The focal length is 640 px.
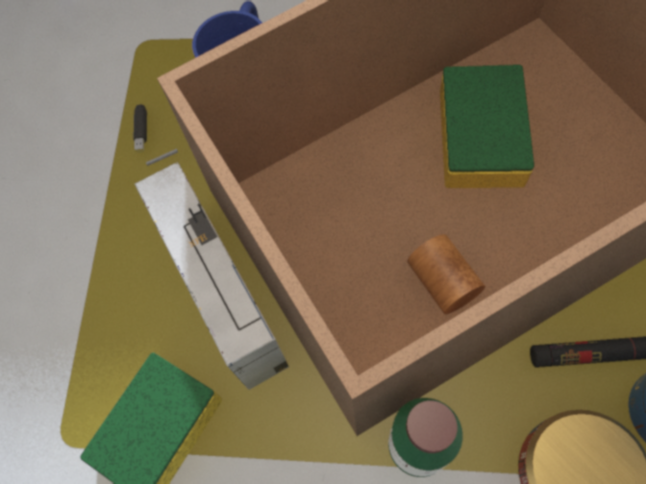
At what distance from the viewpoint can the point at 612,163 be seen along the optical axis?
0.587 meters

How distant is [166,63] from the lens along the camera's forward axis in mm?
670

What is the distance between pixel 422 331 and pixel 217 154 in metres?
0.231

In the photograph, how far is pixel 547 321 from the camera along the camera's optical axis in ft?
1.761

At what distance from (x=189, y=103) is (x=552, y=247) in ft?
1.063

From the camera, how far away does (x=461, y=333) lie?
36.8cm

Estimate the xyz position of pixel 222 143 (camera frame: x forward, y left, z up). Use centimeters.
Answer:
(53.8, 8.5, 8.3)

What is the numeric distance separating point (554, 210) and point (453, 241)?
92 millimetres

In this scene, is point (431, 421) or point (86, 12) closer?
point (431, 421)

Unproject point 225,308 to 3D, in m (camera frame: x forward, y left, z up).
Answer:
(0.462, 0.070, -0.048)

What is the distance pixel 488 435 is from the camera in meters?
0.504

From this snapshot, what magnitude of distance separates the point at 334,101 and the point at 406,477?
322mm

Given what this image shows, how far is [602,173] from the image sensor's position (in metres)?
0.584

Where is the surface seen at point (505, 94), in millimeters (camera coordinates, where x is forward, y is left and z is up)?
(580, -161, 131)

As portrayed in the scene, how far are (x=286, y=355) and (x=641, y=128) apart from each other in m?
0.380

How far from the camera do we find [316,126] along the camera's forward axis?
1.956ft

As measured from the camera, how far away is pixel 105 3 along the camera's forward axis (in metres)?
0.710

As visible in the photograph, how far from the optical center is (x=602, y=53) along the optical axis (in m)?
0.603

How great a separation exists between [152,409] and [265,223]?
0.628ft
